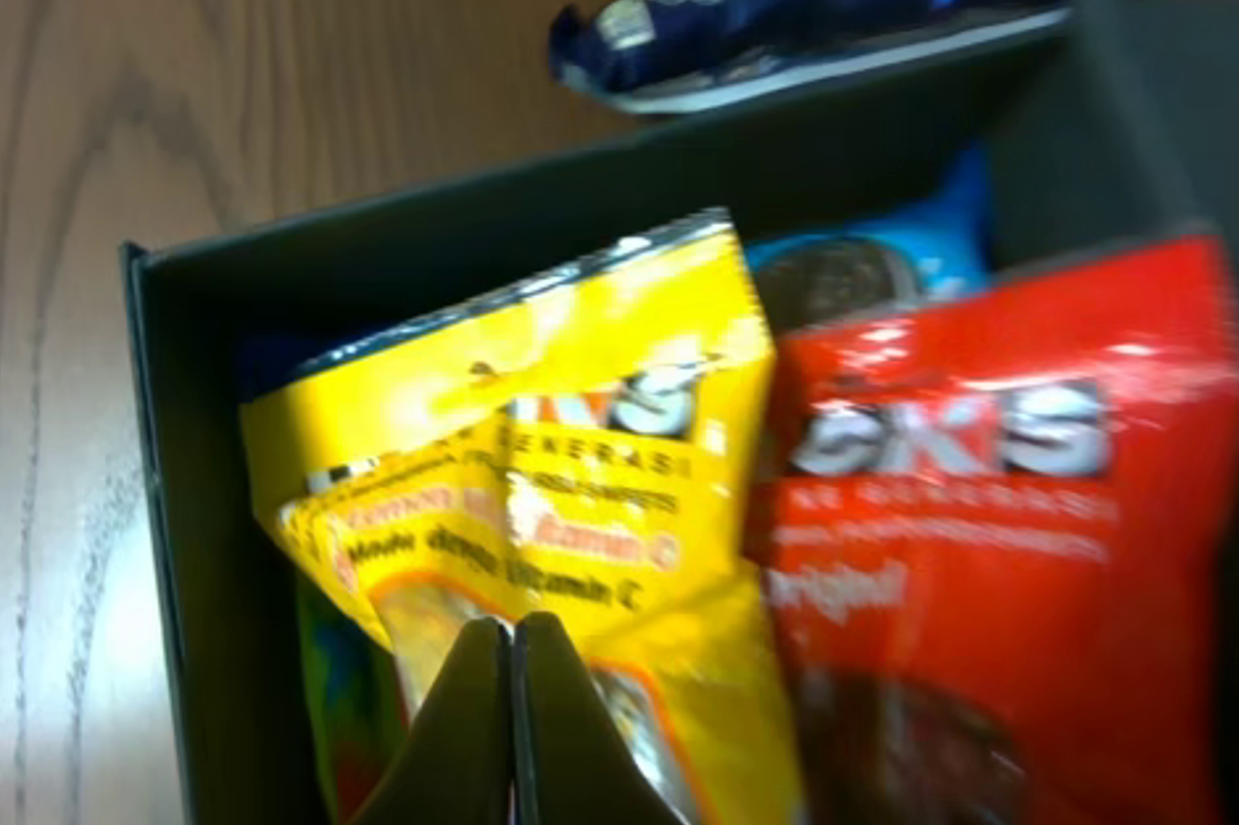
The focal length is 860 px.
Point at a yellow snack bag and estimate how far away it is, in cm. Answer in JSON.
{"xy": [502, 454], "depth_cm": 16.0}
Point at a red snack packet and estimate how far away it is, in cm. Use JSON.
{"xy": [1008, 428], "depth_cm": 14.1}
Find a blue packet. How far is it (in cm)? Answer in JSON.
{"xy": [850, 3], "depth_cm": 21.7}
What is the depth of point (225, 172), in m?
0.257
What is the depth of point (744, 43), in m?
0.221
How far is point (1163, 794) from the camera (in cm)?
13.1
